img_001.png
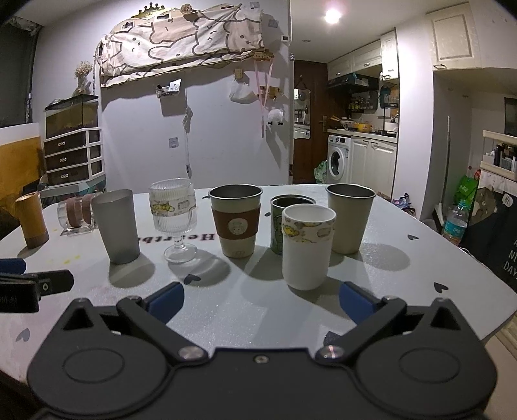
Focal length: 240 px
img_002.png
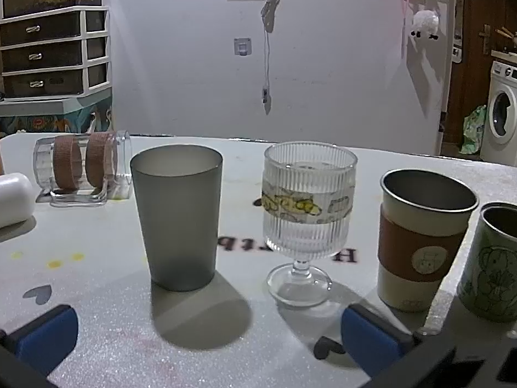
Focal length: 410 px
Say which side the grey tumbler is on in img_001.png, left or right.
left

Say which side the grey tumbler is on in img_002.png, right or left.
left

